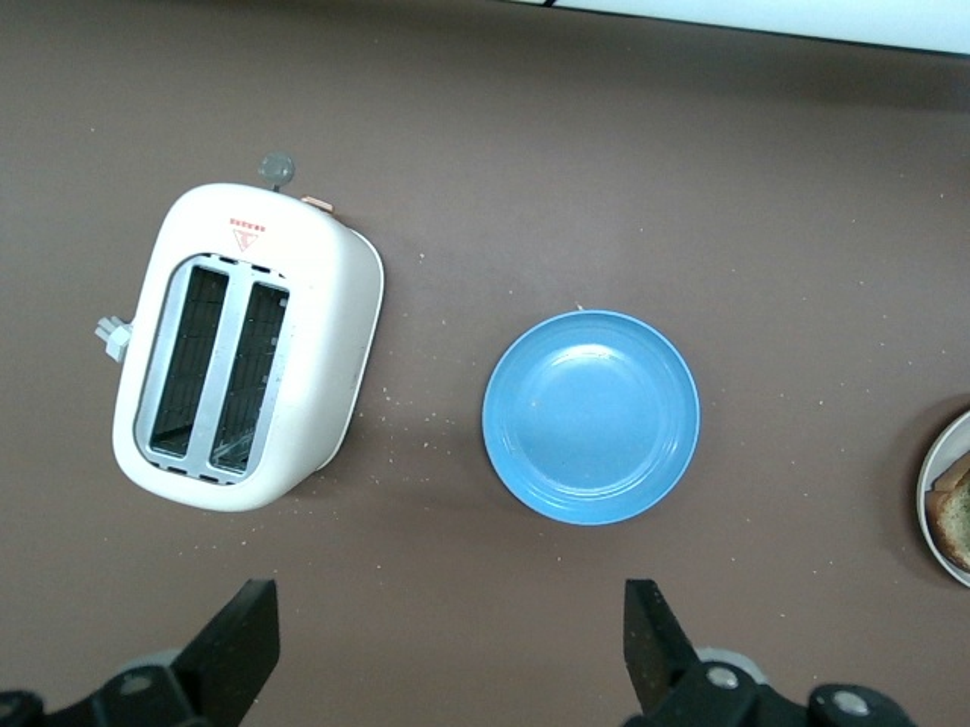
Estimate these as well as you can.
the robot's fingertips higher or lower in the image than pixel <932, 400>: lower
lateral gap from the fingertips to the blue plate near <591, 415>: right 11 cm
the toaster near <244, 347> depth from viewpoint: 41 cm
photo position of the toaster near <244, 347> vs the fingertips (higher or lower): higher
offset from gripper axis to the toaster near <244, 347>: left 16 cm; up 6 cm
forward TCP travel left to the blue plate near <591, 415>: 39 cm
